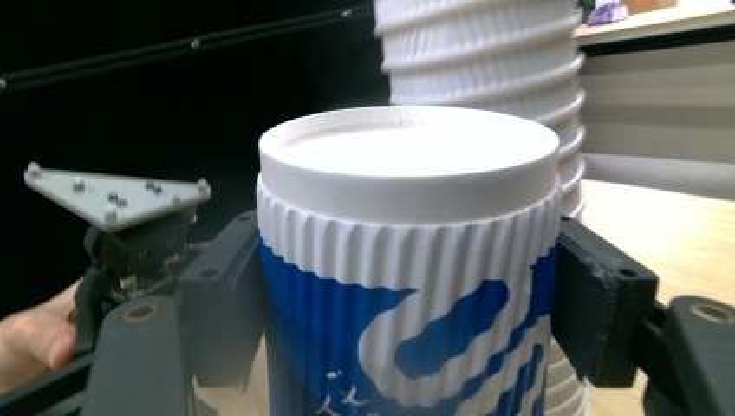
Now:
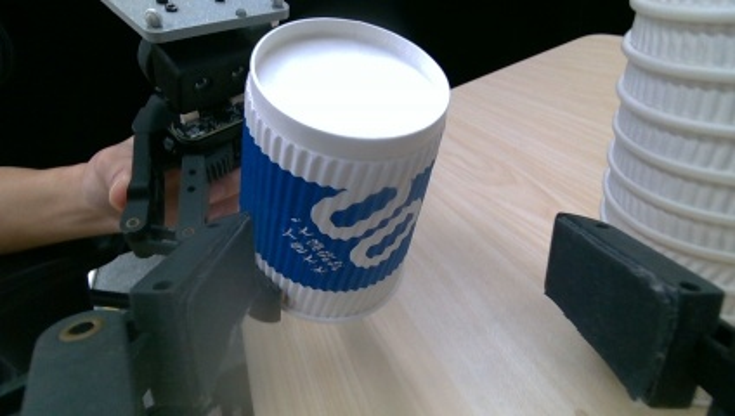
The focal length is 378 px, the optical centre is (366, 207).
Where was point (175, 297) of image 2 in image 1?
on the gripper
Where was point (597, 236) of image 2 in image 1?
on the gripper
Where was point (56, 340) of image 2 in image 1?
on the gripper
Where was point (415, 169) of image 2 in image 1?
moved
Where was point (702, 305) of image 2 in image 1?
on the gripper
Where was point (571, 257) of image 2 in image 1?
on the gripper
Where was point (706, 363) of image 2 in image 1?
on the gripper
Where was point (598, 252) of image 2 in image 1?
on the gripper
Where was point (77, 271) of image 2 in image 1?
out of view
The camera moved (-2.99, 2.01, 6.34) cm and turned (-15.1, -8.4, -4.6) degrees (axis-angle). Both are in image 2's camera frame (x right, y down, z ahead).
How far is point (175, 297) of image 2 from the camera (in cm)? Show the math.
In image 1: it moves with the camera, so can't triangulate
Estimated depth ~ 6.2 cm
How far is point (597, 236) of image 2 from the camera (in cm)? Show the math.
In image 1: it moves with the camera, so can't triangulate
Estimated depth ~ 8.2 cm
